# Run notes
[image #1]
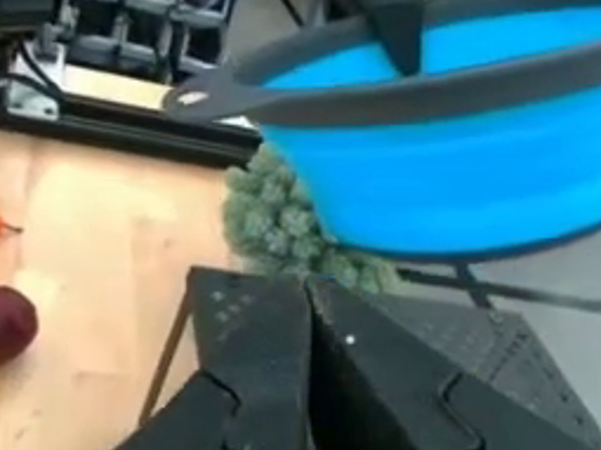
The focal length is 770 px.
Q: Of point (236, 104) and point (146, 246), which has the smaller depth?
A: point (236, 104)
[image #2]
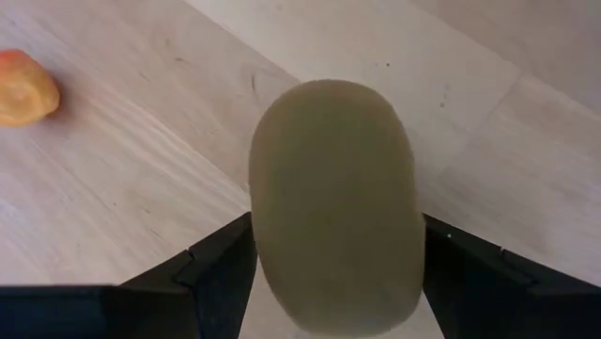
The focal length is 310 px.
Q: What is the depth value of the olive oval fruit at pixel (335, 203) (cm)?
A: 7.9
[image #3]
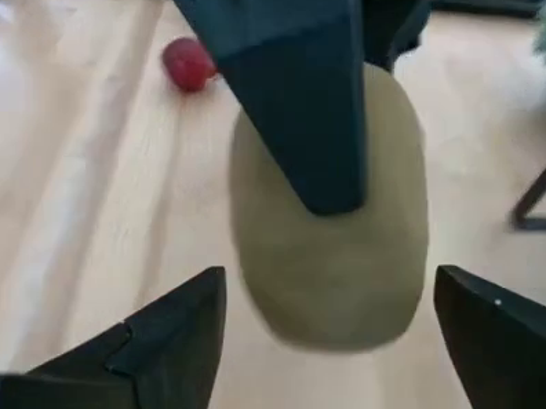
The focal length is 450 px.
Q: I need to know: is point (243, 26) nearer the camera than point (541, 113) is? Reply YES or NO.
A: YES
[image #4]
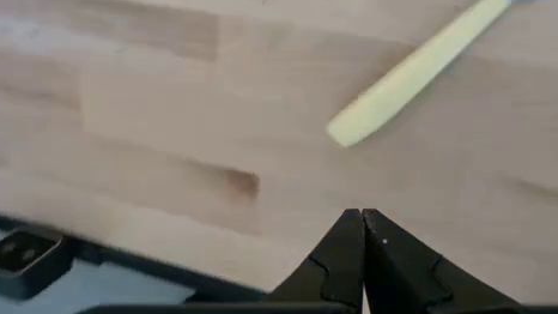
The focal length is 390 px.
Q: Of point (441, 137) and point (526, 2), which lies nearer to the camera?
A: point (526, 2)
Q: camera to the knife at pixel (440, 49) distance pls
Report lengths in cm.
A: 18.7
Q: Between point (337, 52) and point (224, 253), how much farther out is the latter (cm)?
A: 7.7
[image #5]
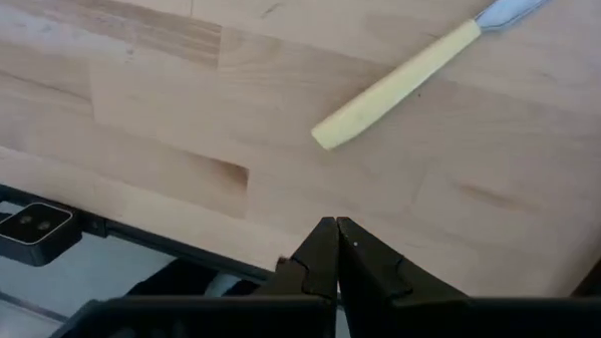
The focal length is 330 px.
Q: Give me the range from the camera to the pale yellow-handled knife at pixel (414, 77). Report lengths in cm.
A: 18.9
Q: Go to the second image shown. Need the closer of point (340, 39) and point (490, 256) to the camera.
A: point (490, 256)
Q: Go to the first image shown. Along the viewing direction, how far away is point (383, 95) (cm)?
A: 23.6
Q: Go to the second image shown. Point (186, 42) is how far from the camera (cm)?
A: 13.2
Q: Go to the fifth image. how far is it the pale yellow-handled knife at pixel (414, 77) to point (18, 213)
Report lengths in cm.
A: 33.7
